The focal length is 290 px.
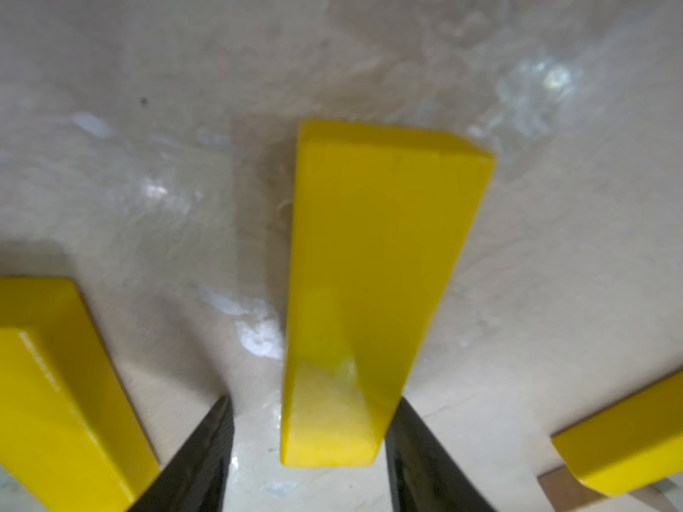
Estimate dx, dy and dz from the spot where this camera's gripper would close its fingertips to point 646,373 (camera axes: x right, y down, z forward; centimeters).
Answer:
(10.5, -1.4, 0.5)

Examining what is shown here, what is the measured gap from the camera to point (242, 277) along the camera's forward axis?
0.207 ft

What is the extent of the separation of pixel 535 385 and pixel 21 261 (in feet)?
0.465

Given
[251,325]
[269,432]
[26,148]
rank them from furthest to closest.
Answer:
[269,432] → [251,325] → [26,148]

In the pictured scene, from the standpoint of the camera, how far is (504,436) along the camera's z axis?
4.60 inches

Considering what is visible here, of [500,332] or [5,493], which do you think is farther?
[5,493]

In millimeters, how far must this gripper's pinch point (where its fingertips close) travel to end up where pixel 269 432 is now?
20

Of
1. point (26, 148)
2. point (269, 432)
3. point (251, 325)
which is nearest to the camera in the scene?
point (26, 148)

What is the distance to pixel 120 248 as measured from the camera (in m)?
0.058

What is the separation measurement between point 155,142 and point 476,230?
66 mm

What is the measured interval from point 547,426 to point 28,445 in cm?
16.3

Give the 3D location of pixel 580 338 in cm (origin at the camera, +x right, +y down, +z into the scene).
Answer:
(6.8, 2.2, 8.8)

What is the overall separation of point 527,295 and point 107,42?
99 mm

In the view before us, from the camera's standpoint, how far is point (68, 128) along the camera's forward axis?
4.5 cm

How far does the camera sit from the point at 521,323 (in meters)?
0.082

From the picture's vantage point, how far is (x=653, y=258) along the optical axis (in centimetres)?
7.5

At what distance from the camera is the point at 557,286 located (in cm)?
7.7

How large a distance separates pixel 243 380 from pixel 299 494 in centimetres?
8.1

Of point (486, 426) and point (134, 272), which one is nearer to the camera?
point (134, 272)

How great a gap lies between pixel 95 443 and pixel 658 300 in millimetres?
149

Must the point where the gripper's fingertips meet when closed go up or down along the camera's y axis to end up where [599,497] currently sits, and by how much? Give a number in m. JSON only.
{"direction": "down", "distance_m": 0.043}

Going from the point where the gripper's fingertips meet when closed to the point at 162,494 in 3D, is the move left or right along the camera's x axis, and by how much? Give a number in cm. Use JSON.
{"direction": "left", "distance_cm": 3.0}

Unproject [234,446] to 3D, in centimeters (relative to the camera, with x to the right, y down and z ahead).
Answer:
(-3.9, 6.4, 10.2)

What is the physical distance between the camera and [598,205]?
0.215 feet

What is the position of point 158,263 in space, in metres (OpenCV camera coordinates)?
(-0.040, 0.002, 0.060)

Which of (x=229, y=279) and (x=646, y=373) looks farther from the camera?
(x=646, y=373)

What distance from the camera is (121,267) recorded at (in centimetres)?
6.0
